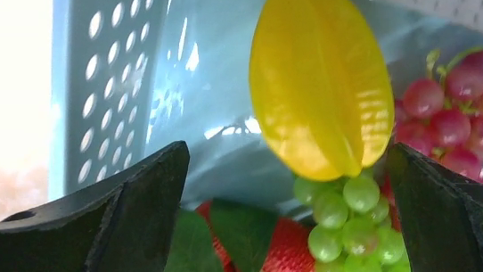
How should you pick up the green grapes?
Close gently around the bunch and lift slowly so that no grapes get squashed or pulled off.
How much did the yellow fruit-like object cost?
I can't tell what it cost, because no price is visible in the photo.
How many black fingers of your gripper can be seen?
Two fingers.
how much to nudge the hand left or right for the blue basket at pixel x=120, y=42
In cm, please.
It comes to 6.2 cm to the left.
